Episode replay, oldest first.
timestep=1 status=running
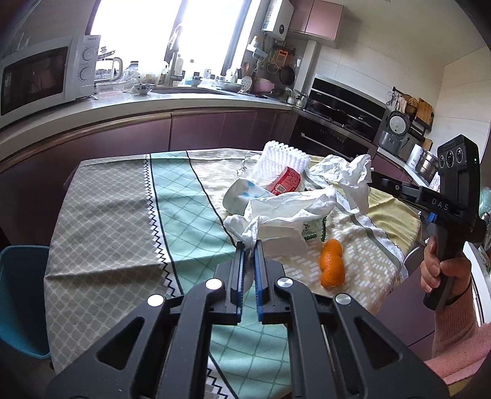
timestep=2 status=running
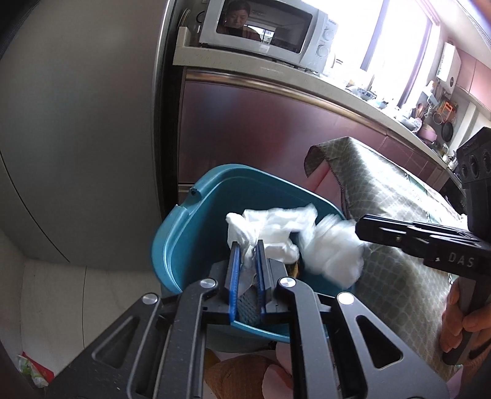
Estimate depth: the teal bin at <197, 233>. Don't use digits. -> twenty-two centimetres
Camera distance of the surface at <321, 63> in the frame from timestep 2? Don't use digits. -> fifty-two centimetres
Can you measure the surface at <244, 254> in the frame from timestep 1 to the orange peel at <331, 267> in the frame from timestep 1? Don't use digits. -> seventeen centimetres
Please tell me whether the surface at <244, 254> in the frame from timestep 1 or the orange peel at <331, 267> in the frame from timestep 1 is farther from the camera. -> the orange peel at <331, 267> in the frame from timestep 1
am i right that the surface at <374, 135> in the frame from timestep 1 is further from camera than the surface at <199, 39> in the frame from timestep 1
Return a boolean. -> true
